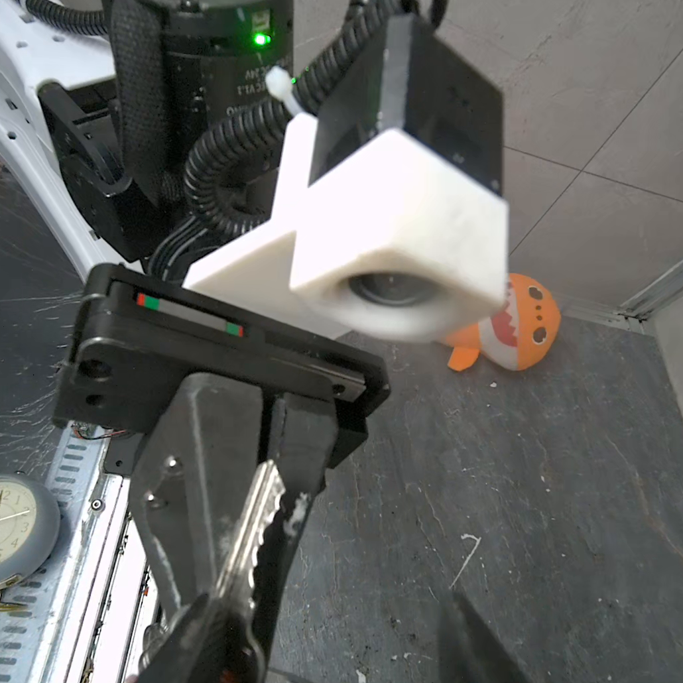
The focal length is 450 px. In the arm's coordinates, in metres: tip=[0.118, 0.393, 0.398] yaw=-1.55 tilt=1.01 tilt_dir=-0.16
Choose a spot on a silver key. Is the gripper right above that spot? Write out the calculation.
Silver key: at (260, 518)
Spot straight below the gripper: (214, 630)
Error right in the picture ≈ -0.014 m (measured parallel to the ground, though from here the point appears right of the landing spot)
Error up in the picture ≈ 0.020 m
Picture right, in the arm's axes = (cos(yaw), sin(yaw)) = (cos(-1.55), sin(-1.55)) = (0.021, -1.000)
Picture up, in the arm's axes = (-sin(yaw), cos(yaw)) = (1.000, 0.021)
Move = error right * picture right + error up * picture up = -0.014 * (0.021, -1.000) + 0.020 * (1.000, 0.021) = (0.020, 0.014) m
New position = tip + move = (0.118, 0.393) + (0.020, 0.014) = (0.138, 0.407) m
Distance to move = sqrt(0.020^2 + 0.014^2) = 0.024 m
Lined up (within 0.02 m)? 0.024 >= 0.02, so no
